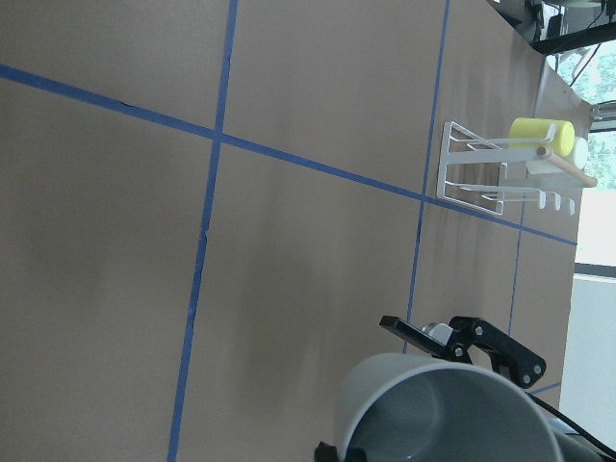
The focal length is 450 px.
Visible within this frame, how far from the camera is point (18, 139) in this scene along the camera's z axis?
352mm

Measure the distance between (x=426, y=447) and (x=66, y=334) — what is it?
0.304m

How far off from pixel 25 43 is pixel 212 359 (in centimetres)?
33.7

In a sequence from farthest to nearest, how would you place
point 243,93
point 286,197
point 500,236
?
point 500,236 → point 286,197 → point 243,93

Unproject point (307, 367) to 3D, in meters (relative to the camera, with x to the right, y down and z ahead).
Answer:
(-0.001, 0.174, 0.582)

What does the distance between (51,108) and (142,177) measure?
93 mm

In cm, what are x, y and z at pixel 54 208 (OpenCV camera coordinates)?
(-21.1, -2.1, 37.2)

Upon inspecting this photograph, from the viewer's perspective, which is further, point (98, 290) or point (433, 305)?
point (433, 305)

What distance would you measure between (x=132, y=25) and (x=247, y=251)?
25.0 centimetres

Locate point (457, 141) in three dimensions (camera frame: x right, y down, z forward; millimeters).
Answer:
(264, -164, 793)

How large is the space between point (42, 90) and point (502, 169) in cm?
82.9

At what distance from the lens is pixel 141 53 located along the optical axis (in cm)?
41.3

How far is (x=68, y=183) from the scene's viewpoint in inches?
14.88

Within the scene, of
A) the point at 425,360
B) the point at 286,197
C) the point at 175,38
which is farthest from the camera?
the point at 286,197

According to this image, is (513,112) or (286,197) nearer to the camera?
(286,197)

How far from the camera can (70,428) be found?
390 mm

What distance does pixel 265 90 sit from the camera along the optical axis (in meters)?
0.510

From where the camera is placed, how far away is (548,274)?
114.1cm

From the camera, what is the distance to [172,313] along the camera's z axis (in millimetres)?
449

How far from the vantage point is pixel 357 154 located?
24.52 inches

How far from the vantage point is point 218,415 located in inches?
19.41

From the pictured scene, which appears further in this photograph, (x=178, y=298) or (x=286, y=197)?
(x=286, y=197)

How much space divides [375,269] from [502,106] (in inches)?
19.58
